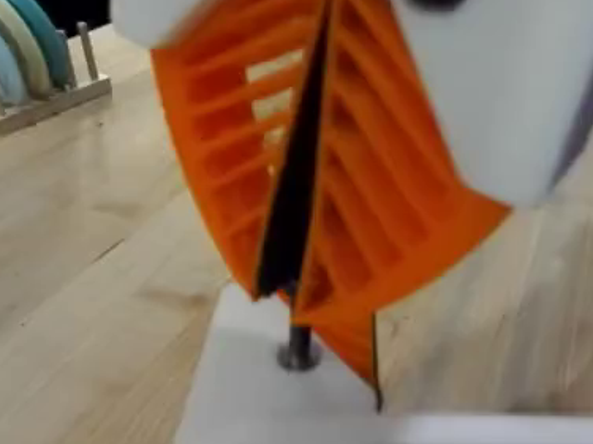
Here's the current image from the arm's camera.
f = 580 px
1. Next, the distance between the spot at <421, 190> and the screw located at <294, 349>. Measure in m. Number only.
0.044
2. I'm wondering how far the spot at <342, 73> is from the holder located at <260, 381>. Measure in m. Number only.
0.060
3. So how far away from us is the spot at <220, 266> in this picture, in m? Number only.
0.420
